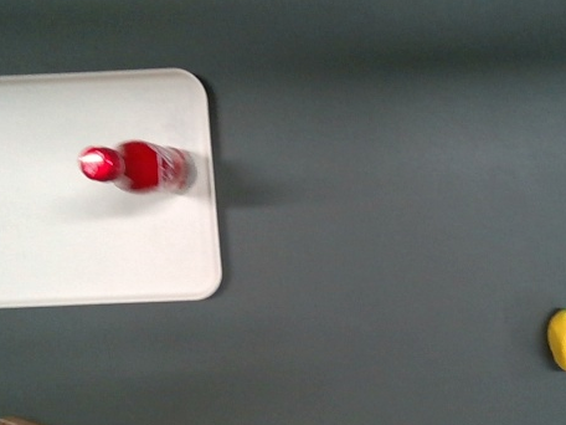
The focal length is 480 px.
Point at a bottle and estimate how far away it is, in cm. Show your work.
Pixel: (137, 165)
Edge pixels: (134, 141), (134, 190)
Size in the image = 190 − 141 = 49 px
Actual size ≈ 4.5 cm
Depth = focal length × actual size / size in the image = 480 × 4.5 / 49 = 44.1 cm
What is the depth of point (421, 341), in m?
0.600
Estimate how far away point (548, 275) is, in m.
0.587
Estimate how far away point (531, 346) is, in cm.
60.2
